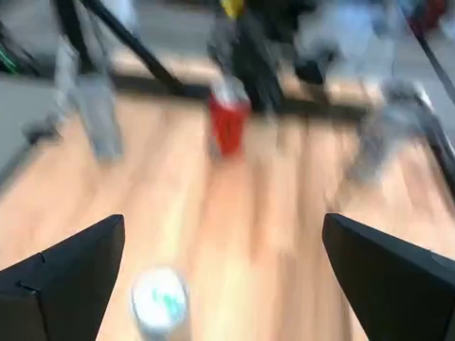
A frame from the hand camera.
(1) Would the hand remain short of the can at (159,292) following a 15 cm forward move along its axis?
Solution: no
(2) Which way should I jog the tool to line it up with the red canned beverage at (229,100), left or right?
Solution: That's right.
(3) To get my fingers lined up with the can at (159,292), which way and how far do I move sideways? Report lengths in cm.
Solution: Roughly 4.3 cm left for the can at (159,292).
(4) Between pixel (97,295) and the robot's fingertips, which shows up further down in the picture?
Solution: Pixel (97,295) is further down in the picture.
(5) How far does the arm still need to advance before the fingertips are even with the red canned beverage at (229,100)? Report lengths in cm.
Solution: 38.4 cm along the approach axis.
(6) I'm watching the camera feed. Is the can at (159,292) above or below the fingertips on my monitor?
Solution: In the frame, the can at (159,292) is below the fingertips.
